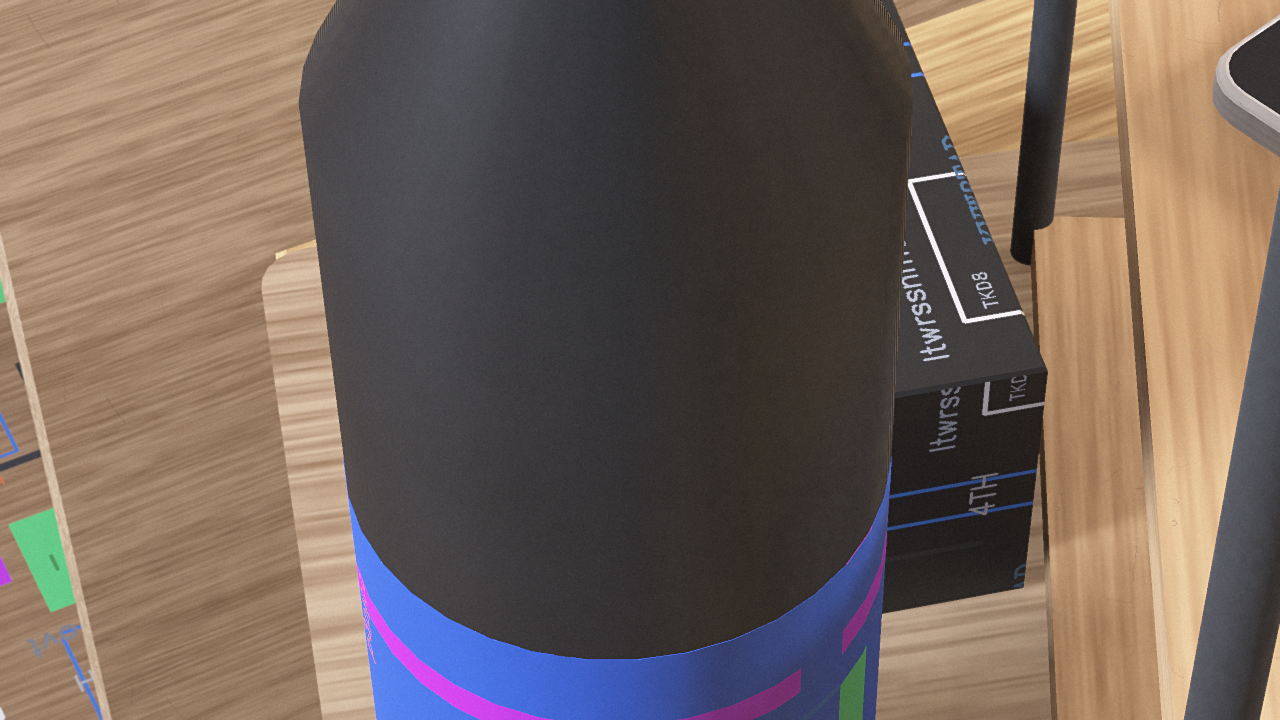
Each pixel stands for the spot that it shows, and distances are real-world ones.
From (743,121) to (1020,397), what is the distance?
0.758 ft

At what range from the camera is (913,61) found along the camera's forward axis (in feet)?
2.309

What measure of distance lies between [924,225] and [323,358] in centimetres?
15.4

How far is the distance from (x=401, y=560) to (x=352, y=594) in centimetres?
20.5

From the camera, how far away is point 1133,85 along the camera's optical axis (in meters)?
0.553

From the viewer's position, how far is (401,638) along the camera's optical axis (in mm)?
510

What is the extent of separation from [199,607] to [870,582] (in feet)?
2.726

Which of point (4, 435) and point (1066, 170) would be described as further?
point (4, 435)

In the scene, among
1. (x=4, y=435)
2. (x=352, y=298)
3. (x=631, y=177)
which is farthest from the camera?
(x=4, y=435)

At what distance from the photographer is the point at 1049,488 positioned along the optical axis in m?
0.696

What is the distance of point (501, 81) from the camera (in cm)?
42.2

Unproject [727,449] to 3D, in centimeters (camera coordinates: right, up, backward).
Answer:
(1.2, -1.3, -45.6)

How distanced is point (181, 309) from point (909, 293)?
58.4 cm

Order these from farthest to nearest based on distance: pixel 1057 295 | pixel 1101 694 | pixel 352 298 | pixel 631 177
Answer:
pixel 1057 295, pixel 1101 694, pixel 352 298, pixel 631 177

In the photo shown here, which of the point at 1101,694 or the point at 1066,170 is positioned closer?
the point at 1101,694

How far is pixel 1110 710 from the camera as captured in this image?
65.5 centimetres

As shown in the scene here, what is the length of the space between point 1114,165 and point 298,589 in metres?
0.628

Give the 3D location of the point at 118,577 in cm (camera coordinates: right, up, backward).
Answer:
(-20.8, -8.7, -127.8)

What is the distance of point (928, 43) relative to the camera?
0.815 m

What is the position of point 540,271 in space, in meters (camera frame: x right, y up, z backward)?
(-0.013, 0.012, -0.429)

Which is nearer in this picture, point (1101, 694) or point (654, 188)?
point (654, 188)

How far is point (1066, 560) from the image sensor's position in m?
0.682

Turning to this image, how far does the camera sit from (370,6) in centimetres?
43.9
